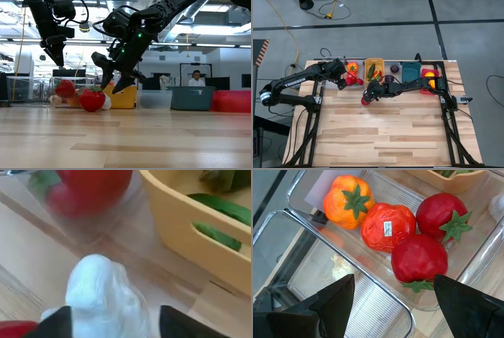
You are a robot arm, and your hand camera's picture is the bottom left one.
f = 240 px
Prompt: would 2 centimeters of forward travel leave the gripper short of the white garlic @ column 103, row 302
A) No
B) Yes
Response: A) No

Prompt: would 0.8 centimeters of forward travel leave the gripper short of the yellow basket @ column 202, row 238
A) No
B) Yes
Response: B) Yes

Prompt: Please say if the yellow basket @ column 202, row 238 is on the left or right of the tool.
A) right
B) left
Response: A) right

